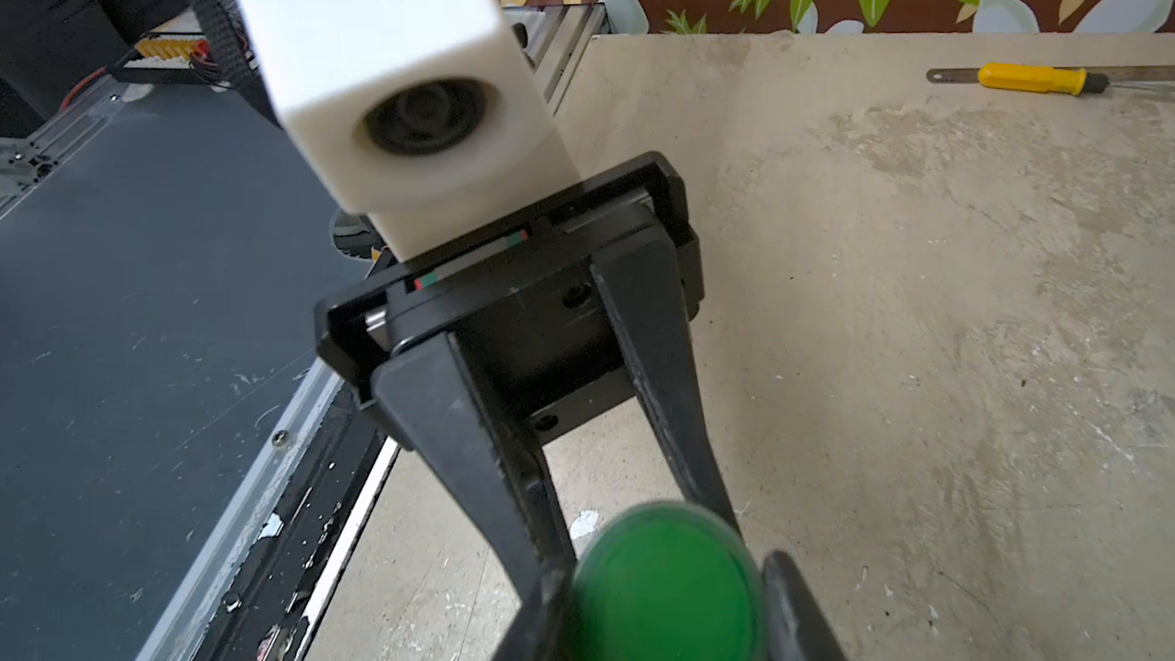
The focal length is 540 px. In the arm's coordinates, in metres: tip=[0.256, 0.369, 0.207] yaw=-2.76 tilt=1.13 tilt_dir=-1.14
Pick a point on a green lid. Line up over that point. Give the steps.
Green lid: at (664, 630)
Spot straight below the gripper: (662, 588)
Gap right in the image: about 0.001 m
Gap up in the image: about -0.007 m
Image right, in the arm's axes = (cos(yaw), sin(yaw)) = (cos(-2.76), sin(-2.76)) = (-0.928, -0.372)
Image up, in the arm's axes = (-sin(yaw), cos(yaw)) = (0.372, -0.928)
Move = gap right * image right + gap up * image up = 0.001 * (-0.928, -0.372) + (-0.007) * (0.372, -0.928) = (-0.004, 0.006) m
Target = tip + move = (0.256, 0.369) + (-0.004, 0.006) = (0.252, 0.375) m
Distance to move = sqrt((-0.004)^2 + 0.006^2) = 0.007 m
Lined up before moving (within 0.02 m)? 0.007 < 0.02, so yes
